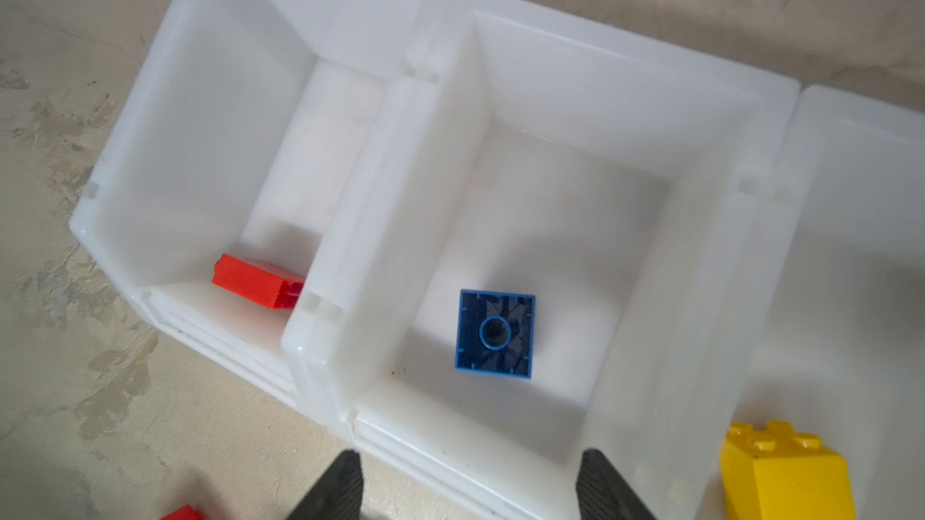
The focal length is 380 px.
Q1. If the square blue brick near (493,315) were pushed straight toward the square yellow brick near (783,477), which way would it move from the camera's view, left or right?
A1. right

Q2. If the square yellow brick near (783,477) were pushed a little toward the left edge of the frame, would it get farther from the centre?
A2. no

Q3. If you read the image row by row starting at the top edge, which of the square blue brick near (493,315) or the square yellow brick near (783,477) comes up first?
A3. the square blue brick

